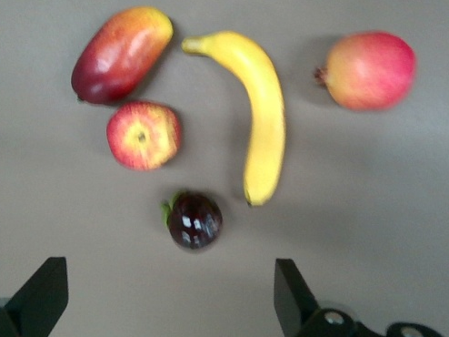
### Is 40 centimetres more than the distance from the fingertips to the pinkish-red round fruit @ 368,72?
Yes

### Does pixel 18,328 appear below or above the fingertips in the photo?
Below

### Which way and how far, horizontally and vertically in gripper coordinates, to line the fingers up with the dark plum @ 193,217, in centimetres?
Right by 1.0 centimetres, then down by 3.0 centimetres

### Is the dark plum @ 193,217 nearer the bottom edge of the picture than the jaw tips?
No

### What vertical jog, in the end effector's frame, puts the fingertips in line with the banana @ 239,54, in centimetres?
Up by 13.5 centimetres

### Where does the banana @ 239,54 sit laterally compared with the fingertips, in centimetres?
Right by 5.6 centimetres

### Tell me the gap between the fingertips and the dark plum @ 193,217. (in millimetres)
Roughly 197 millimetres

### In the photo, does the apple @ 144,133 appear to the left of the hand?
Yes

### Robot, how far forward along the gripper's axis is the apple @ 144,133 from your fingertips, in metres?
Roughly 0.181 metres

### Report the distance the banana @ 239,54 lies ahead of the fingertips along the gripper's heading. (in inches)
Roughly 7.8 inches

